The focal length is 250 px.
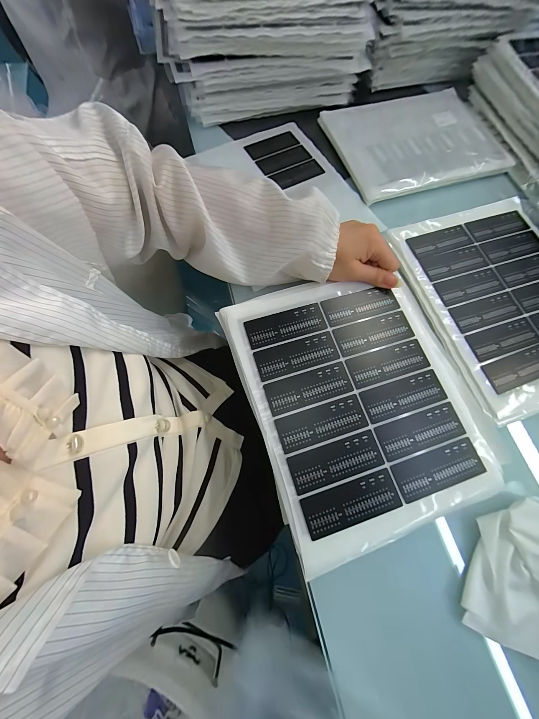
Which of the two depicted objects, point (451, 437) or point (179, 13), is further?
point (179, 13)

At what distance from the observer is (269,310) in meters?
0.302

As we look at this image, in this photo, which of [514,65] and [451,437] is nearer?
[451,437]

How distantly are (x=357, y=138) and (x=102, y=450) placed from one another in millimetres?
574

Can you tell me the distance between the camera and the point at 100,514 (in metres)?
0.192

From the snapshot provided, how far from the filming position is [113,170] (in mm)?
254

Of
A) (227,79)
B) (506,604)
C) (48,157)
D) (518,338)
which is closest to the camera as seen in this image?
(48,157)

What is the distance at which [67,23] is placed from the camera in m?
0.648

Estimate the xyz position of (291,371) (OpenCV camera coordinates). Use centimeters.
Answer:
(2.4, 1.4, 28.1)

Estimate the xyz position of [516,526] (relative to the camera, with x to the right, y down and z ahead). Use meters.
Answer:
(0.249, 0.168, 0.255)

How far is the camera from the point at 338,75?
0.421 meters

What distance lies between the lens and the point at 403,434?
26.4 cm

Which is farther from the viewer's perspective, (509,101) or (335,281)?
(509,101)

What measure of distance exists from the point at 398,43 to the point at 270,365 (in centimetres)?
59.1

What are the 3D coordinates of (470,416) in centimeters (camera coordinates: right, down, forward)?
(22.0, 6.3, 27.7)

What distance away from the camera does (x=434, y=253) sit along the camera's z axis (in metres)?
0.345

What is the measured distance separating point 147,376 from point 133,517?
0.432 ft

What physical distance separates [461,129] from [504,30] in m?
0.174

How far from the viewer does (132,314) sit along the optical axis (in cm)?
31.5

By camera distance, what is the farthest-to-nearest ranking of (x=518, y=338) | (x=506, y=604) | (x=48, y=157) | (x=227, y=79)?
(x=227, y=79) → (x=518, y=338) → (x=506, y=604) → (x=48, y=157)

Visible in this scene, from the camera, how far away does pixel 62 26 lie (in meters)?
0.645

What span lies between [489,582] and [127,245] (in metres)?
0.518

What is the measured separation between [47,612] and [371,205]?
0.541 m
